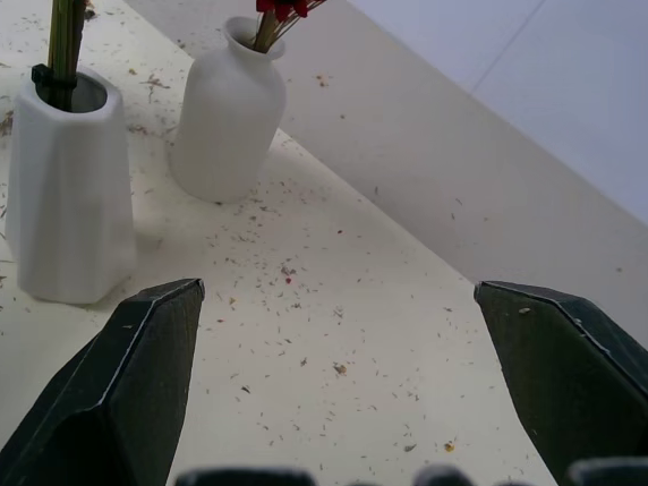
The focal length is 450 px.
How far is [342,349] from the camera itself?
361 millimetres

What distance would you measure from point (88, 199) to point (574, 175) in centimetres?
76.1

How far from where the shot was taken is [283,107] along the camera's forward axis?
1.130ft

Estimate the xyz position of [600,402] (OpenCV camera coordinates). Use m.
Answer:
(0.040, 0.023, 0.066)

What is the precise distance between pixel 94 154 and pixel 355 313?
0.25m

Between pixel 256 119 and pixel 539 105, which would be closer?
pixel 256 119

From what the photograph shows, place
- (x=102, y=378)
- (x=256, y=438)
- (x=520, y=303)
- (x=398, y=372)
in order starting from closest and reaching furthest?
(x=102, y=378)
(x=520, y=303)
(x=256, y=438)
(x=398, y=372)

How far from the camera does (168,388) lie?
0.08 meters

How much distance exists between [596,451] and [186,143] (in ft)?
1.11

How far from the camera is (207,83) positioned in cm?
31.5

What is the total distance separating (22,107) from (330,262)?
0.27m

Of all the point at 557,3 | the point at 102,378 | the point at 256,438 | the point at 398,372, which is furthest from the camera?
the point at 557,3

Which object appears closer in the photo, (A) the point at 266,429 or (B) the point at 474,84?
(A) the point at 266,429

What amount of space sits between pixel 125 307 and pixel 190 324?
0.02 metres

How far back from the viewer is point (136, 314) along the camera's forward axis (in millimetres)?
72

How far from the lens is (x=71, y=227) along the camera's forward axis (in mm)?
233

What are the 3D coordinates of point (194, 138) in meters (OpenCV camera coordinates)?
(-0.100, -0.081, 0.343)

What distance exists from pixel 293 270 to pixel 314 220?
0.07 metres

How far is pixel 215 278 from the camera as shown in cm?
34.7

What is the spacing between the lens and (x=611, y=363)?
6.5cm

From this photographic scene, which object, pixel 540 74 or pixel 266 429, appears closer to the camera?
pixel 266 429

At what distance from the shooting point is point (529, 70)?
70.6 cm

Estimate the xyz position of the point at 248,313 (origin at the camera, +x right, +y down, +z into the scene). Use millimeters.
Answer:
(-58, 54, 342)
